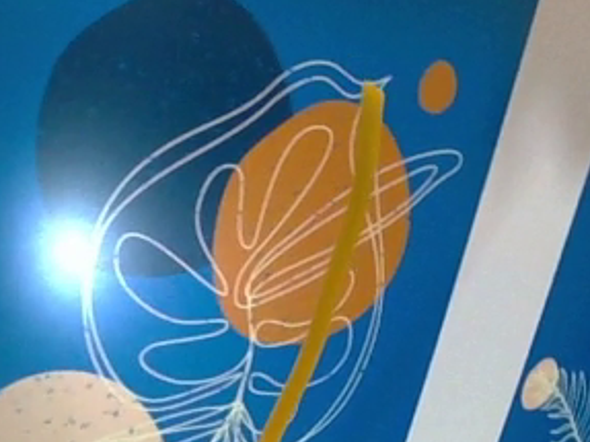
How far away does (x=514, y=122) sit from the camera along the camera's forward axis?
0.618 meters

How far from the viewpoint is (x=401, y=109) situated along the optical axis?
1.780ft

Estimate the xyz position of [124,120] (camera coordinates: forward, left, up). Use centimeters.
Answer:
(41.9, 8.9, 5.2)

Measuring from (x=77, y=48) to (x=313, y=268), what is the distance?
0.212m

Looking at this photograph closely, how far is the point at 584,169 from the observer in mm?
690

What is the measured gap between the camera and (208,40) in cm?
44.0

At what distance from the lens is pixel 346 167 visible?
1.724ft

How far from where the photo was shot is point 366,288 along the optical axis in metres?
0.564

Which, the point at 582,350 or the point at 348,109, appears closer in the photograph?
the point at 348,109

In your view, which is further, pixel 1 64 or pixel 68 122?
pixel 68 122

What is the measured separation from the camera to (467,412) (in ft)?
2.219

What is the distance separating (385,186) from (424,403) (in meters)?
0.193

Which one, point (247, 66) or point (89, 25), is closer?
point (89, 25)

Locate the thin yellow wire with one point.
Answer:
[317, 323]

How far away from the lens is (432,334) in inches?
24.47

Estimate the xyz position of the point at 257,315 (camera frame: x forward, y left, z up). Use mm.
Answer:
(508, 24, -60)

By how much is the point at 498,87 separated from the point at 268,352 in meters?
0.251

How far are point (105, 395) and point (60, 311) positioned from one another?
0.062 metres
